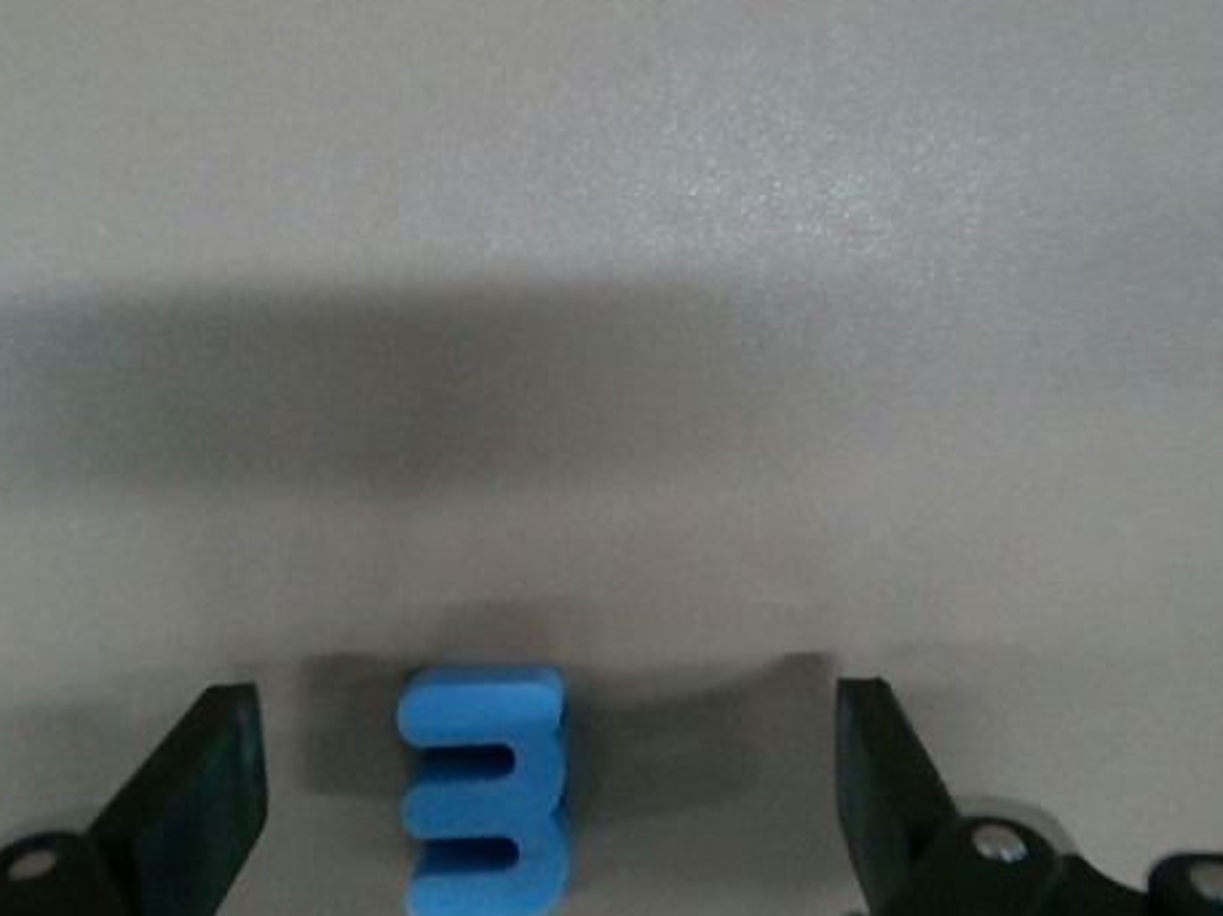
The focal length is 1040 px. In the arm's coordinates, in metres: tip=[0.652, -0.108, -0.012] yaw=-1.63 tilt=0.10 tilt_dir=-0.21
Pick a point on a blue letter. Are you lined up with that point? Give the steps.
Blue letter: at (483, 796)
Where the gripper would land: (550, 705)
Error right in the picture: about -0.009 m
Error up in the picture: about -0.009 m
Picture right, in the arm's axes = (cos(yaw), sin(yaw)) = (cos(-1.63), sin(-1.63)) = (-0.059, -0.998)
Picture up, in the arm's axes = (-sin(yaw), cos(yaw)) = (0.998, -0.059)
Move = error right * picture right + error up * picture up = -0.009 * (-0.059, -0.998) + (-0.009) * (0.998, -0.059) = (-0.008, 0.010) m
New position = tip + move = (0.652, -0.108) + (-0.008, 0.010) = (0.644, -0.098) m
Length of the move = sqrt((-0.008)^2 + 0.010^2) = 0.013 m
Lined up (within 0.02 m)? 0.013 < 0.02, so yes
